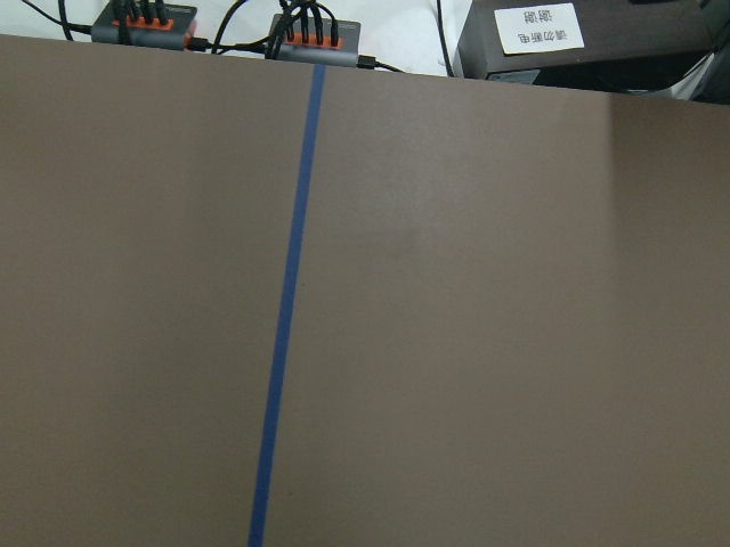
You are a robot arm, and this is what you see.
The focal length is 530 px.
Point 316,68 sits forty-five centimetres from the camera.
Point 48,143 sits forty-two centimetres from the camera.
Point 243,245 sits forty-one centimetres from the camera.
Point 301,106 sits forty-four centimetres from the camera.
Point 618,58 sits fifty centimetres from the camera.
Point 560,153 sits forty-four centimetres from the camera.
The estimated depth of point 260,421 from the camera is thirty-eight centimetres.
